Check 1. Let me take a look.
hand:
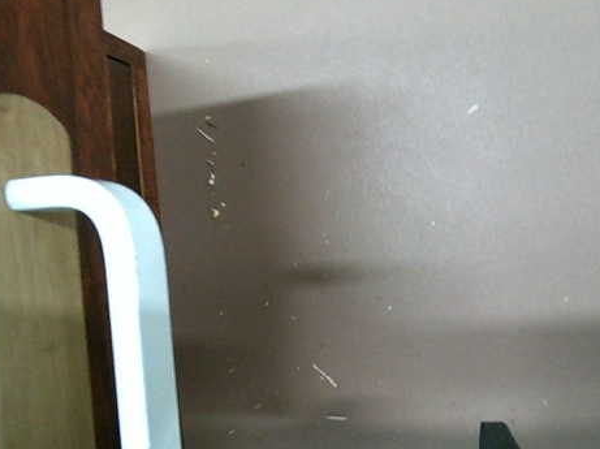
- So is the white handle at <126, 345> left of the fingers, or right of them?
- Left
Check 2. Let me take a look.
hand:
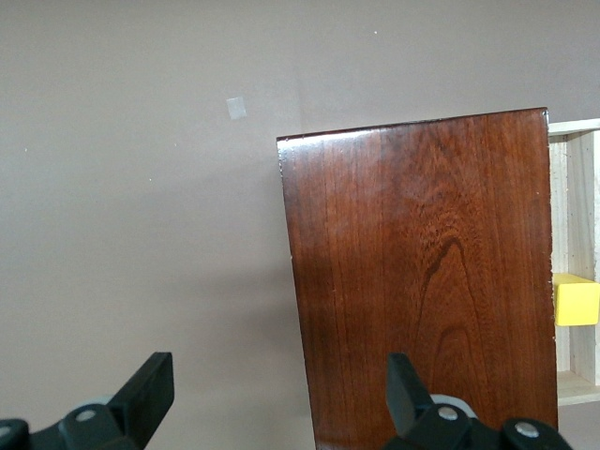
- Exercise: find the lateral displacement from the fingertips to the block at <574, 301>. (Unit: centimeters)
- 31.4 centimetres right
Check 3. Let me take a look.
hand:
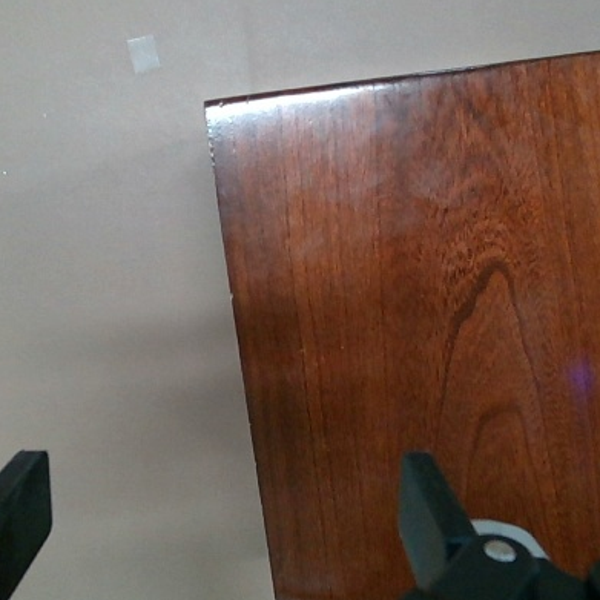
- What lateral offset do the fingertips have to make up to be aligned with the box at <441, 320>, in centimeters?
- 11.5 centimetres right
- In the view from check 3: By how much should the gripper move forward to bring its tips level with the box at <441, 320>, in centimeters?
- ~18.7 centimetres
